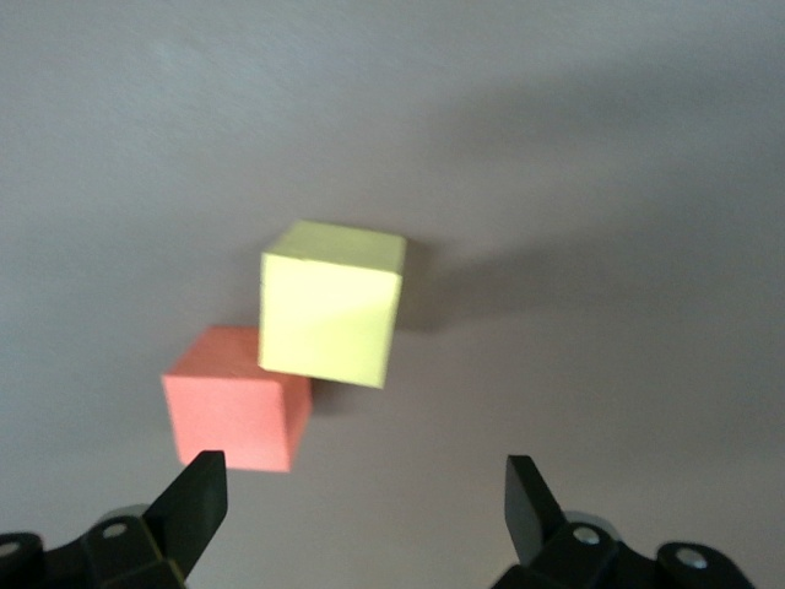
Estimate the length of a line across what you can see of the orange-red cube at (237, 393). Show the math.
True size ~ 8.2 cm
Endpoints: (237, 327), (237, 469)
Size in pixels = 469 - 327 = 142 px
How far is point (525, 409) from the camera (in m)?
0.308
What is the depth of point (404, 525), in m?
0.357
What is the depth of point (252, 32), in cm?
22.9
